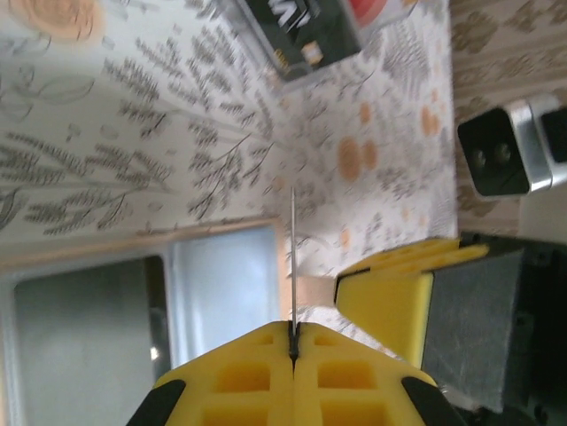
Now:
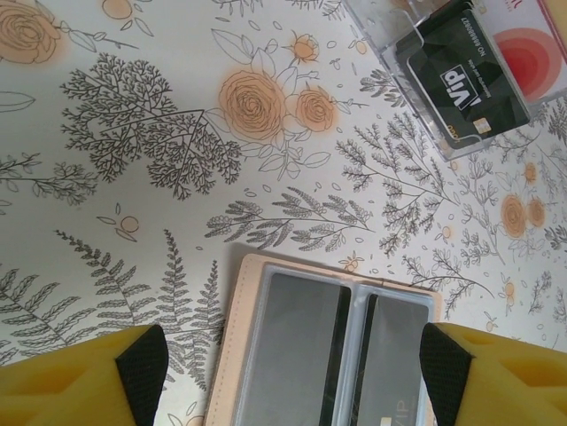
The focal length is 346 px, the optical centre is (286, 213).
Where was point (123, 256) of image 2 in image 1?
out of view
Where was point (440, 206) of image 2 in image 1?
[269, 152]
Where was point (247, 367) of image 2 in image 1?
out of view
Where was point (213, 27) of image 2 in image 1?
out of view
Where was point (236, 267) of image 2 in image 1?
out of view
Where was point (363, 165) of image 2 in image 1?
[155, 99]
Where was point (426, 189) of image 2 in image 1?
[251, 132]
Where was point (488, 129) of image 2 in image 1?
[320, 57]
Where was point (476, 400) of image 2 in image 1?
on the gripper
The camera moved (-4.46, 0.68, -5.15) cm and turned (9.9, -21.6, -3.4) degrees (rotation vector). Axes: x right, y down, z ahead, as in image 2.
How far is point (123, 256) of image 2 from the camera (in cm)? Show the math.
Same point in image 1: out of view, so can't triangulate
Estimated depth ≈ 15.3 cm
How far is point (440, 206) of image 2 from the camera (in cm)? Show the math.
Same point in image 1: (269, 152)
Lens distortion: small
Without the rotation = (269, 152) rotated by (-9.9, 21.6, 3.4) degrees = (405, 214)
Shift in x = 405 − 440 = -35 px
Pixels from centre = 405 − 286 = 119 px
Depth = (focal length × move right − pixels from centre × move ahead) / shift = (346 × (-4.46) − 119 × (-5.15)) / (-35) = (-1543.16 − (-612.85)) / (-35) = -930.31 / (-35) = 26.6 cm
